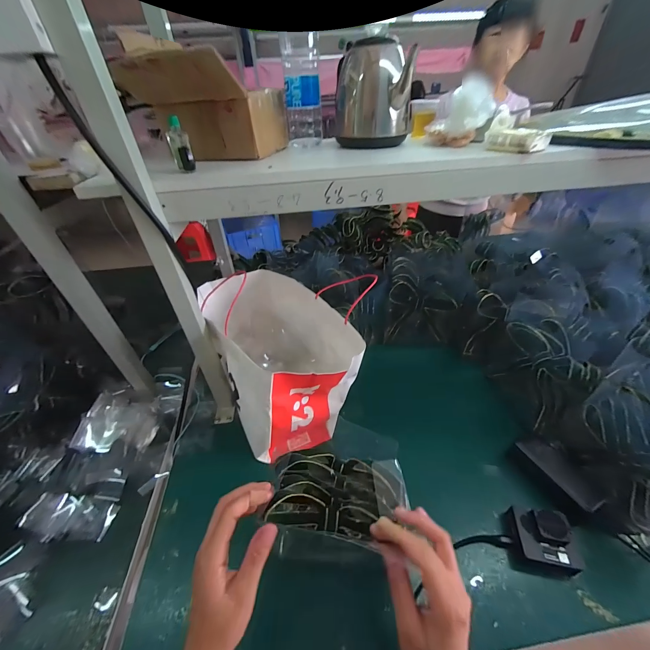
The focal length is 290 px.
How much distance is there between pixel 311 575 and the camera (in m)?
0.487

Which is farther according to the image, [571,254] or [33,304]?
[571,254]

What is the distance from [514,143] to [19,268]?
0.934 m

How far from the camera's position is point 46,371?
63.5cm

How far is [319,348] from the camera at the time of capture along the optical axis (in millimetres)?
690

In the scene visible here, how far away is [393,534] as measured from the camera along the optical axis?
0.968ft

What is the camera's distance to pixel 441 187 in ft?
4.396

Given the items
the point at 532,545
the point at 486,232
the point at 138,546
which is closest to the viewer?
the point at 532,545

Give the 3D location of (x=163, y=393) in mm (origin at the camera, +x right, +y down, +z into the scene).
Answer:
(-382, 161, 680)

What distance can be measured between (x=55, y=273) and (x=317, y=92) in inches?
21.58

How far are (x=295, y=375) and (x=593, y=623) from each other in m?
0.517

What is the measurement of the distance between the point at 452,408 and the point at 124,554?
2.493 ft

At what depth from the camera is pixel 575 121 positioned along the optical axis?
702mm

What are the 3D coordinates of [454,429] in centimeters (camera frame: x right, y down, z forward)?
(35.2, 28.3, 77.7)

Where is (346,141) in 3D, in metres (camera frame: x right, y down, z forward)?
(0.041, -0.356, 0.557)

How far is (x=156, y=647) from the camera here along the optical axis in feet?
1.280

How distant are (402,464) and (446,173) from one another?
1.232 m

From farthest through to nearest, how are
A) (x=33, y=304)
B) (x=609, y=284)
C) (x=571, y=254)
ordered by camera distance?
(x=571, y=254) → (x=609, y=284) → (x=33, y=304)

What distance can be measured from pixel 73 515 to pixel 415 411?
2.557ft

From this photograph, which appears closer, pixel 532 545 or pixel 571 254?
pixel 532 545

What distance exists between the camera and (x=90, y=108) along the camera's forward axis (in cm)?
31.6

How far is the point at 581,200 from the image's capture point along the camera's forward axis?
1.004m

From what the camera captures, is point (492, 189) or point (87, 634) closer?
point (87, 634)
